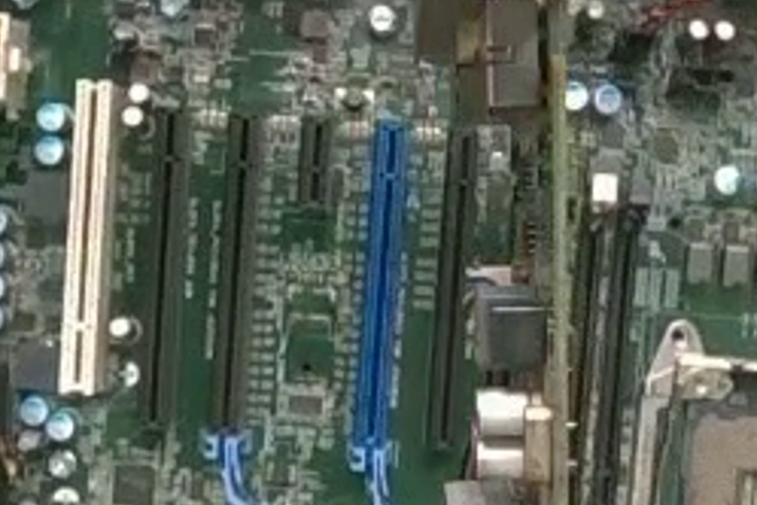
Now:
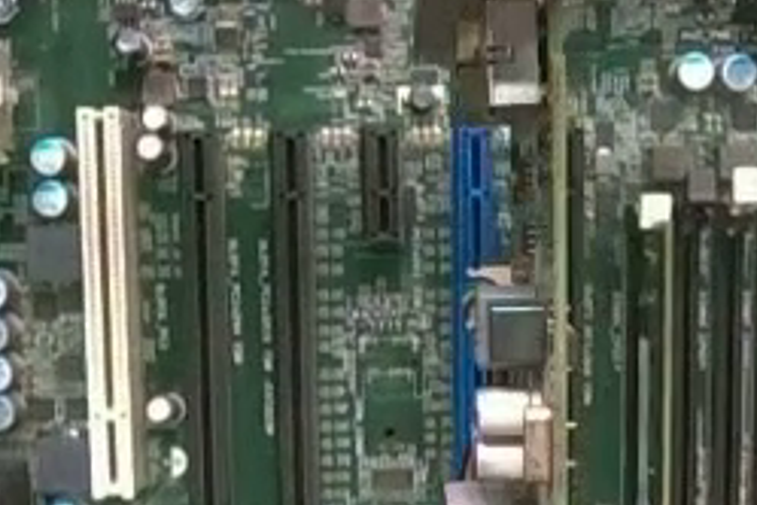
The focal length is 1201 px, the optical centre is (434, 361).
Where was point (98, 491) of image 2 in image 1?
[64, 387]
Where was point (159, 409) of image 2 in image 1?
[120, 327]
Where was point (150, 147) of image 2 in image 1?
[133, 117]
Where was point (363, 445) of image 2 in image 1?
[283, 374]
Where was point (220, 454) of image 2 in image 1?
[166, 371]
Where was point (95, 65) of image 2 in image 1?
[96, 47]
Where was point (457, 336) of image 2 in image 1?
[369, 294]
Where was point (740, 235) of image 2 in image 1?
[600, 231]
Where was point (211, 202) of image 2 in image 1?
[177, 164]
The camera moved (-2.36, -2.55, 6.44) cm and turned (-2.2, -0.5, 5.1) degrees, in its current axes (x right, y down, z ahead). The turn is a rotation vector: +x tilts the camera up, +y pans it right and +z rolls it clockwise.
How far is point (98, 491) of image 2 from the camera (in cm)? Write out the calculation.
In image 1: (64, 387)
Lens distortion: small
Corrected for the turn = (64, 387) rotated by (2.2, 0.5, -5.1) degrees = (77, 373)
Parallax in y = 373 - 491 = -118 px
Pixels from centre = 373 - 361 = 12 px
Depth = (focal length * move down - pixels from centre * move ahead) / parallax = (1201 * (-2.55) - 12 * 6.44) / (-118) = (-3062.55 - 77.28) / (-118) = -3139.83 / (-118) = 26.6 cm
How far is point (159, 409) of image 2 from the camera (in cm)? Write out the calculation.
In image 1: (120, 327)
Lens distortion: small
Corrected for the turn = (120, 327) rotated by (2.2, 0.5, -5.1) degrees = (127, 309)
Parallax in y = 309 - 409 = -100 px
Pixels from centre = 309 - 361 = -52 px
Depth = (focal length * move down - pixels from centre * move ahead) / parallax = (1201 * (-2.55) - (-52) * 6.44) / (-100) = (-3062.55 - (-334.88)) / (-100) = -2727.67 / (-100) = 27.3 cm
